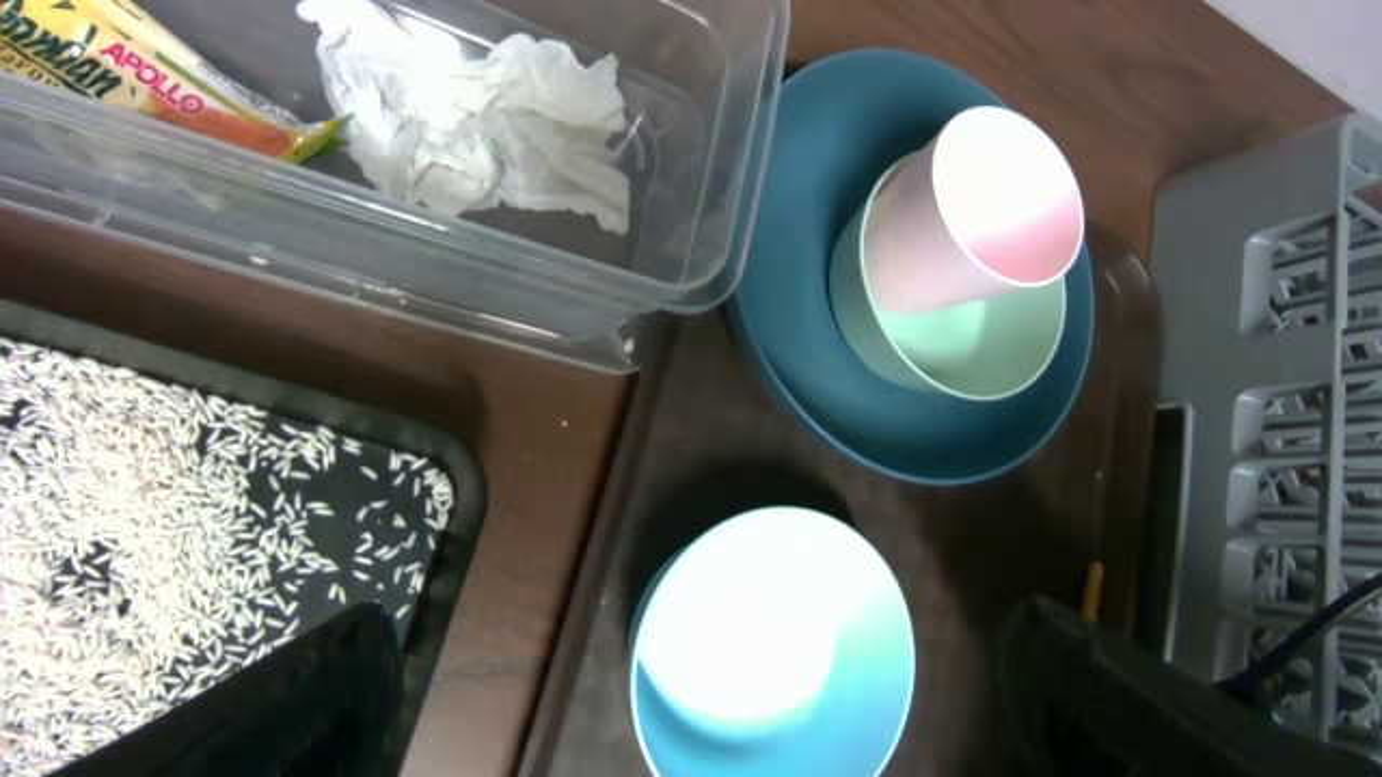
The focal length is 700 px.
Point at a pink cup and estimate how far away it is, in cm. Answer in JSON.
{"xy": [1000, 234], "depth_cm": 30.5}
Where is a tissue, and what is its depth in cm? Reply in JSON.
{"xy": [478, 132], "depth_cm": 26.6}
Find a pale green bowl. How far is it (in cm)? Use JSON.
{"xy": [972, 352], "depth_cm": 34.7}
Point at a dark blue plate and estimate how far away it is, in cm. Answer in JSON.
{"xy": [875, 98], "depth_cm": 34.1}
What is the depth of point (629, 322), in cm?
30.9
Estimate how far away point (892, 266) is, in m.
0.31
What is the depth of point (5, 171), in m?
0.23
